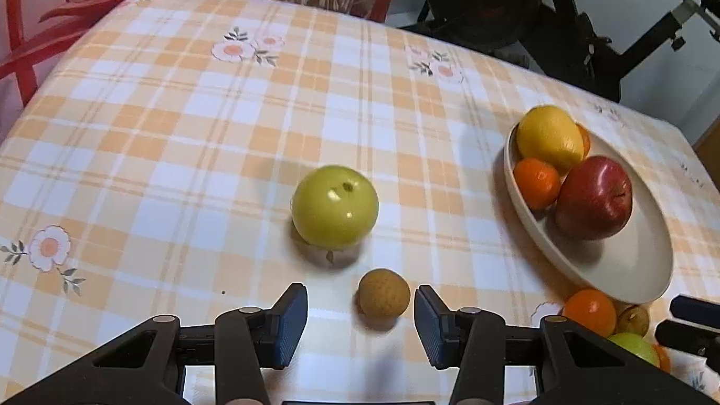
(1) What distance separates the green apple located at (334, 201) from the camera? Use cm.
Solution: It's about 19.9 cm away.
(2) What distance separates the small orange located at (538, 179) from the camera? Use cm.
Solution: It's about 26.5 cm away.
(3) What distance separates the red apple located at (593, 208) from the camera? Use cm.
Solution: It's about 23.9 cm away.
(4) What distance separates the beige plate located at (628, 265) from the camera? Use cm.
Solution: It's about 28.1 cm away.
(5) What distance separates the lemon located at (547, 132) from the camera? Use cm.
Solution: It's about 28.1 cm away.
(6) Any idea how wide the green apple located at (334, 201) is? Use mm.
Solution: I'd put it at 46 mm.
